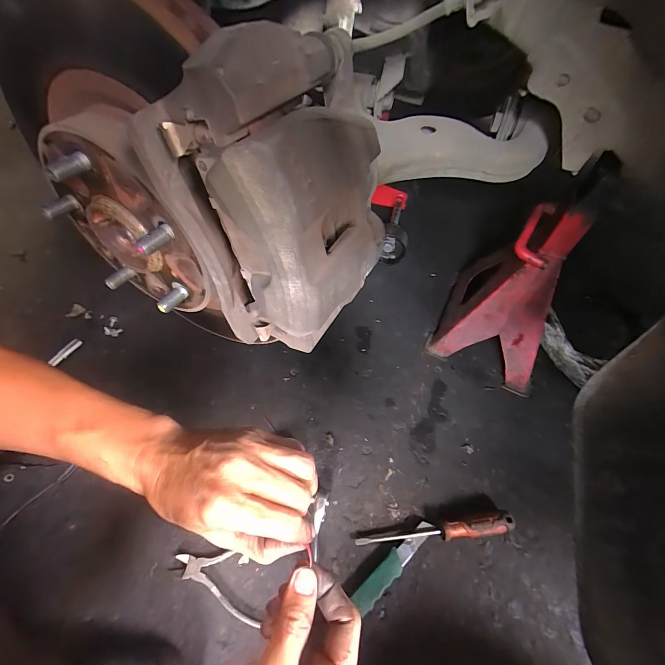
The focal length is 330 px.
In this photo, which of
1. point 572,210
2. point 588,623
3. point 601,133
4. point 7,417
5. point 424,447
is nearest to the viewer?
point 588,623

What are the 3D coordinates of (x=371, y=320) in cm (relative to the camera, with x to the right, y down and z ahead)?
(8.3, -2.6, 70.5)

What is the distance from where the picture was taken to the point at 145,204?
0.220m

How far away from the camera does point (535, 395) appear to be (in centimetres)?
63.3

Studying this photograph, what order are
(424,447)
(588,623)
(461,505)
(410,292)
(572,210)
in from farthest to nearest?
(410,292), (424,447), (461,505), (572,210), (588,623)

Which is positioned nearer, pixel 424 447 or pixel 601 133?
pixel 601 133

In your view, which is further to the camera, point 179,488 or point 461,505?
point 461,505

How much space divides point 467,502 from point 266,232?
1.695 feet

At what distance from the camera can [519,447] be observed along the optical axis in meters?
0.569

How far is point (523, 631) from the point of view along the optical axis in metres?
0.427

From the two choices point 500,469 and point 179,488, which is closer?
point 179,488

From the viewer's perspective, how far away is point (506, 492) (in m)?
0.526

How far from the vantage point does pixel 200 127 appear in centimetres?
16.4

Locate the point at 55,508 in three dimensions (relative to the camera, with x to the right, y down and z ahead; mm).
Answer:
(-402, 255, 479)

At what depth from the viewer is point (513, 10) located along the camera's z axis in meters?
0.347

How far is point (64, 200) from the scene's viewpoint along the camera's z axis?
0.859 feet

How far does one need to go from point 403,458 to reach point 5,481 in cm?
54.9

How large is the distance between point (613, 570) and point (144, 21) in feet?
1.332

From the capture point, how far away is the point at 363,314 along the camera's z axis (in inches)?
27.71

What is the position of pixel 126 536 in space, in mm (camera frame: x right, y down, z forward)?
(-290, 289, 467)

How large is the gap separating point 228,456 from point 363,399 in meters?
0.395

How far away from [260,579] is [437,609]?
0.235 meters

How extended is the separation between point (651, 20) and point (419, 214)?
60.9 centimetres
